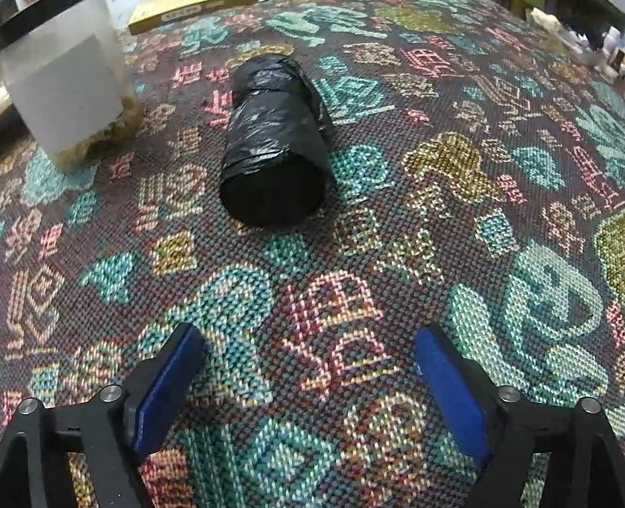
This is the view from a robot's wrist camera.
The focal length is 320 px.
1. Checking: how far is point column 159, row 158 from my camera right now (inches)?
6.9 inches
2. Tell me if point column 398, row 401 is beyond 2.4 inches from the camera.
Yes
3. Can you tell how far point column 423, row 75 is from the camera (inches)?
8.9 inches
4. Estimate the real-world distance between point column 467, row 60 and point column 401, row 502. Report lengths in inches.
13.8 inches
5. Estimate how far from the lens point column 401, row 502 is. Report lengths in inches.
3.5 inches
